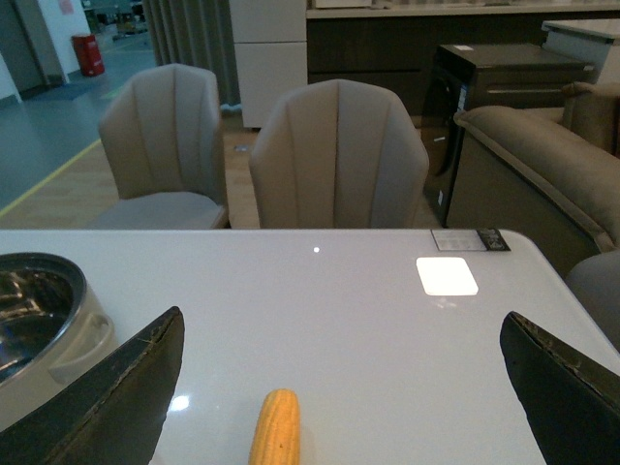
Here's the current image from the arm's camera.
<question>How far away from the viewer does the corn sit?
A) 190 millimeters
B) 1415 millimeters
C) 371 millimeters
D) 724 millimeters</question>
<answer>C) 371 millimeters</answer>
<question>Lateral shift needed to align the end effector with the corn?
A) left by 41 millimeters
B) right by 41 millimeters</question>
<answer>A) left by 41 millimeters</answer>
